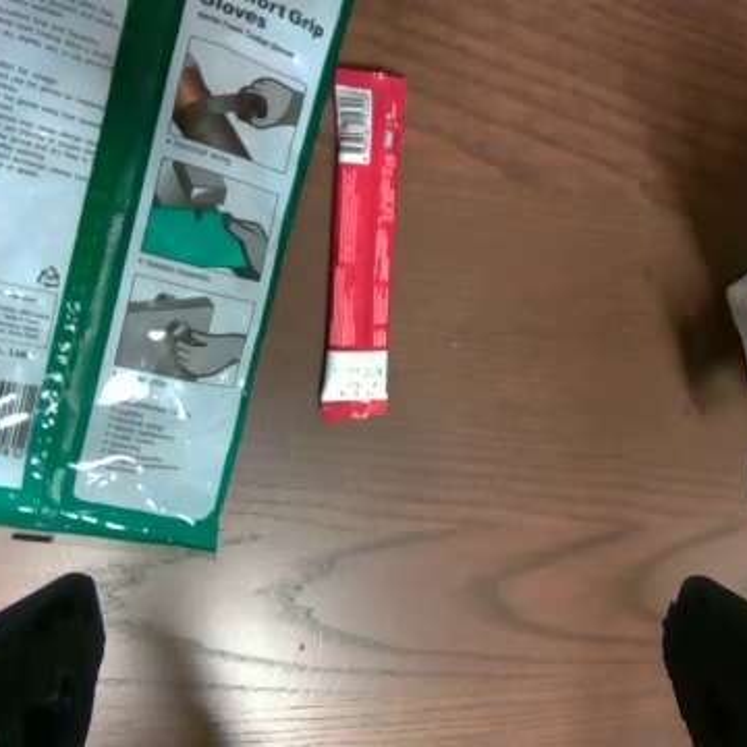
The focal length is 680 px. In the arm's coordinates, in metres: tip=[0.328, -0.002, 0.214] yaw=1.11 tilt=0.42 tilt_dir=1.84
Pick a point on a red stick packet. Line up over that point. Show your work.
Red stick packet: at (370, 90)
Going straight down, the gripper lands at: (224, 369)
Offset right in the image: about 0.066 m
Offset up in the image: about 0.120 m
Image right, in the arm's axes = (cos(yaw), sin(yaw)) = (cos(1.11), sin(1.11)) = (0.445, 0.896)
Image up, in the arm's axes = (-sin(yaw), cos(yaw)) = (-0.896, 0.445)
Move = offset right * image right + offset up * image up = 0.066 * (0.445, 0.896) + 0.120 * (-0.896, 0.445) = (-0.078, 0.113) m
New position = tip + move = (0.328, -0.002) + (-0.078, 0.113) = (0.250, 0.111) m
Distance to move = sqrt((-0.078)^2 + 0.113^2) = 0.137 m
Lined up before moving (within 0.02 m)? 0.137 >= 0.02, so no
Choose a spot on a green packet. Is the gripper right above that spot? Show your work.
Green packet: at (135, 106)
Going straight down, the gripper lands at: (224, 369)
Offset right in the image: about -0.031 m
Offset up in the image: about 0.105 m
Image right, in the arm's axes = (cos(yaw), sin(yaw)) = (cos(1.11), sin(1.11)) = (0.445, 0.896)
Image up, in the arm's axes = (-sin(yaw), cos(yaw)) = (-0.896, 0.445)
Move = offset right * image right + offset up * image up = -0.031 * (0.445, 0.896) + 0.105 * (-0.896, 0.445) = (-0.108, 0.019) m
New position = tip + move = (0.328, -0.002) + (-0.108, 0.019) = (0.220, 0.017) m
Distance to move = sqrt((-0.108)^2 + 0.019^2) = 0.110 m
Lined up (within 0.02 m)? 0.110 >= 0.02, so no
